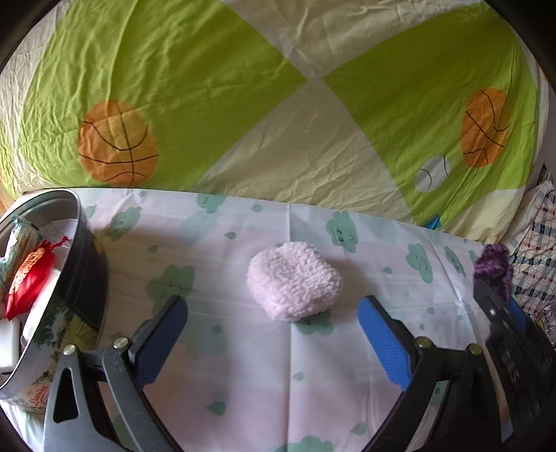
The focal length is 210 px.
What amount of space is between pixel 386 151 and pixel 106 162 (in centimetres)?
39.5

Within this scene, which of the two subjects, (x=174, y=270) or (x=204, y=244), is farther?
(x=204, y=244)

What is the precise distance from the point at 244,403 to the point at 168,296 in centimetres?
11.2

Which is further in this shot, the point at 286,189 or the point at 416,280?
the point at 286,189

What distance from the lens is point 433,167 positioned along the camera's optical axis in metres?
0.237

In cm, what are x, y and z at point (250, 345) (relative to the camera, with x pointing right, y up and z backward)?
(-1.6, -8.4, -15.1)

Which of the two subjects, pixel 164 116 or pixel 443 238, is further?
pixel 443 238

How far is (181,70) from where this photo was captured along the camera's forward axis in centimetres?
15.2

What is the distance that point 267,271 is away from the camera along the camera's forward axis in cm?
17.1

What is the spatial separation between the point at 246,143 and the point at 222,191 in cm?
8.3

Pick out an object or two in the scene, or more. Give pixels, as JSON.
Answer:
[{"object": "round tin", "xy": [74, 264]}, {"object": "purple scrunchie", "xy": [493, 261]}]

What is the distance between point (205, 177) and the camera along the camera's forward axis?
278mm

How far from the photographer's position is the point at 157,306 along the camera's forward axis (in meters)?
0.162

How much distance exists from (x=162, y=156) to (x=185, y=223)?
9.8 cm

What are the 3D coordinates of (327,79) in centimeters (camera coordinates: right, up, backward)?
(5.9, 16.7, -17.3)

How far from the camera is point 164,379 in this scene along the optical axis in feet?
0.385

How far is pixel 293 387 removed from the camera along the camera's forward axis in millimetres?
128

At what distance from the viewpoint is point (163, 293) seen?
17.2 cm
